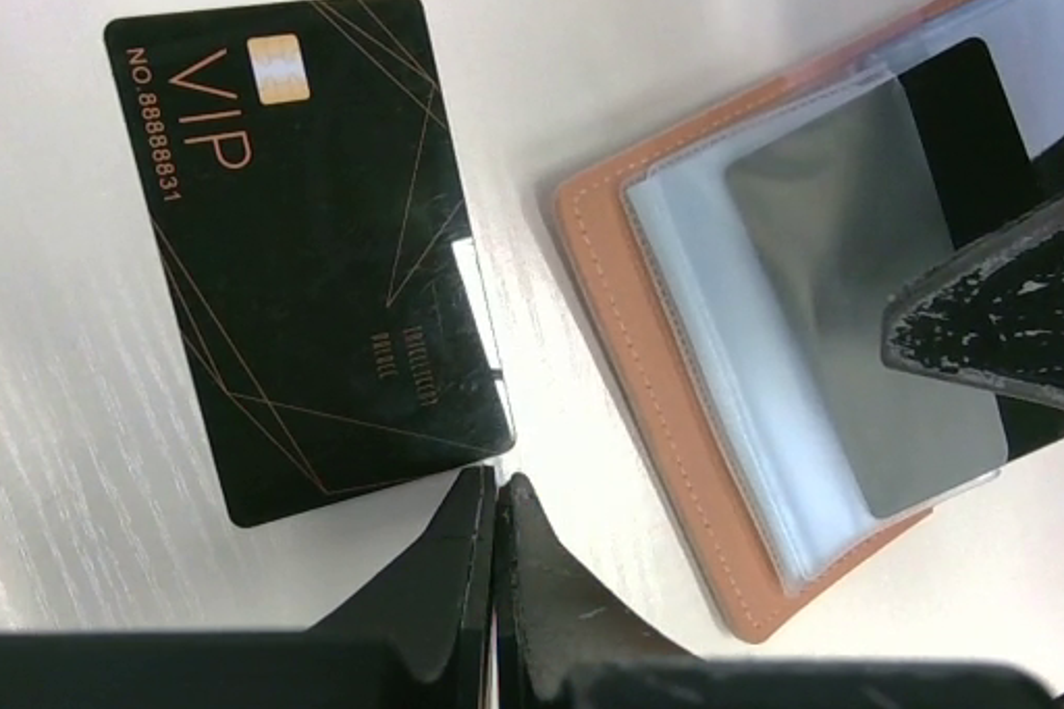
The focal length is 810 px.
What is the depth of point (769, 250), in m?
0.163
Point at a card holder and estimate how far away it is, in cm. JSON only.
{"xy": [630, 306], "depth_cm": 15.9}
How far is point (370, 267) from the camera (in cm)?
14.3
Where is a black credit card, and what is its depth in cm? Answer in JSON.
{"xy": [289, 123], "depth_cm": 13.7}
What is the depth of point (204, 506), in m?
0.135
